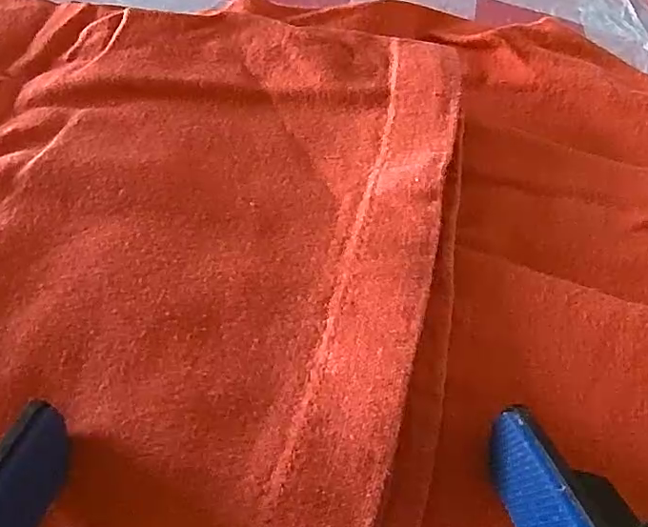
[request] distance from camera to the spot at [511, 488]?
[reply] 10.2 cm
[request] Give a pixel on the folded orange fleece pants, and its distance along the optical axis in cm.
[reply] [281, 241], 14.1 cm
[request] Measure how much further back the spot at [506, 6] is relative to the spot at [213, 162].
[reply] 10.9 cm
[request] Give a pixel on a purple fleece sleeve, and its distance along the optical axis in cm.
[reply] I don't see a purple fleece sleeve.
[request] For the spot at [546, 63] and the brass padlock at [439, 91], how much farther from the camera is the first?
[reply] No brass padlock in view, so I can't say.
